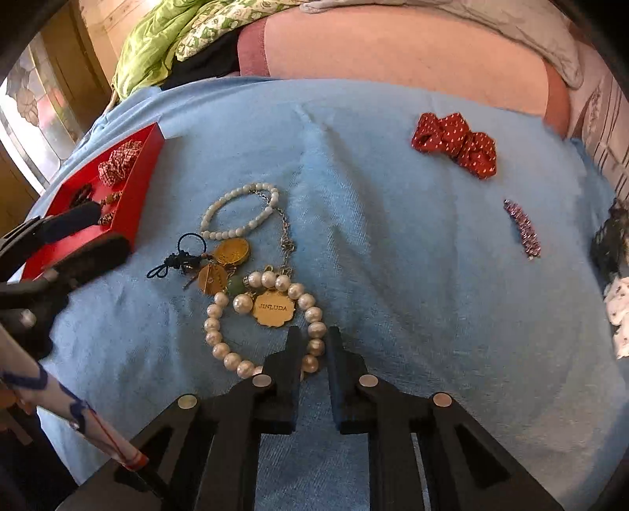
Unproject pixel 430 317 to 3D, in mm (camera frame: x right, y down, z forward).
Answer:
(68, 26, 123)

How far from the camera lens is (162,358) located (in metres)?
0.124

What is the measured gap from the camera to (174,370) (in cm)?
12.0

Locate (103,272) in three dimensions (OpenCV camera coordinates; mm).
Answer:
(-103, 1, 87)

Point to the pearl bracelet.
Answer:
(220,346)

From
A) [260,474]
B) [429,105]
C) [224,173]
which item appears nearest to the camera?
[260,474]

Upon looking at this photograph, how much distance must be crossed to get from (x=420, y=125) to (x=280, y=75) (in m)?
0.381

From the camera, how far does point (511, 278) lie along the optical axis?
0.126 metres

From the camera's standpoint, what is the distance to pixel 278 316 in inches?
5.26

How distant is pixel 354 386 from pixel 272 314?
0.235 feet

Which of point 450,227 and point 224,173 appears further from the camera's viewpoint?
point 224,173

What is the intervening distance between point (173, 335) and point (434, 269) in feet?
0.559

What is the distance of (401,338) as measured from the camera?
0.118 metres

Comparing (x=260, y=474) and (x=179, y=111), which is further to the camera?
(x=179, y=111)

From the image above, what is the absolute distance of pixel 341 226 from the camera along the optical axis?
0.160 meters

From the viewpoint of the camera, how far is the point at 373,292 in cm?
13.4

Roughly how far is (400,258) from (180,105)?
50.9cm

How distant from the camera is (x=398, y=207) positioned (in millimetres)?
166
